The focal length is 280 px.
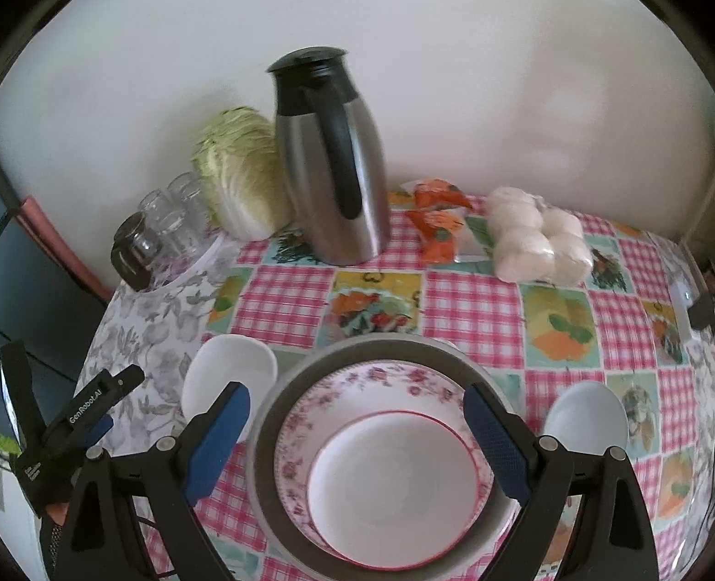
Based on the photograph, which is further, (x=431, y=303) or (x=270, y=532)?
(x=431, y=303)

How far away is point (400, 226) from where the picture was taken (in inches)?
16.39

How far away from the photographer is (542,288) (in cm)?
31.4

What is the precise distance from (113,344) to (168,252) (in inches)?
8.20

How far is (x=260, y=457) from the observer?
0.19 metres

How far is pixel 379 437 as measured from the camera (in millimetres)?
183

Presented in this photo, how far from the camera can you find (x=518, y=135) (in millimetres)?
354

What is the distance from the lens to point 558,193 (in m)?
0.41

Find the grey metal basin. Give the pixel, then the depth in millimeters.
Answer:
(264, 446), 199 millimeters

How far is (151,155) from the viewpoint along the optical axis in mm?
462

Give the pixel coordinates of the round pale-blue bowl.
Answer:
[585, 417]

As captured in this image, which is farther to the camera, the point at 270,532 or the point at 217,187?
the point at 217,187

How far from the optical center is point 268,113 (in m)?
0.39

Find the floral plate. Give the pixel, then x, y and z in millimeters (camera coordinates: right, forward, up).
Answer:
[305, 431], at (-46, 221, -123)

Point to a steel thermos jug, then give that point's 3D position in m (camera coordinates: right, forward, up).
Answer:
(333,176), at (-0.020, 0.228, 0.099)

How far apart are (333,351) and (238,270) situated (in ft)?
0.81

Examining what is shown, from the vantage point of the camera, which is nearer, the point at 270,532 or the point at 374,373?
the point at 270,532

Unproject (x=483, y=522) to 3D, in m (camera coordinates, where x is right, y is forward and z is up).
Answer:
(0.101, 0.147, -0.179)

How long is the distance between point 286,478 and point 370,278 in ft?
0.84

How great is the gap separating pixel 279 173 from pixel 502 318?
337 millimetres

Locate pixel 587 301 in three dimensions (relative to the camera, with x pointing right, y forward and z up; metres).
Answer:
(0.318, 0.292, -0.009)
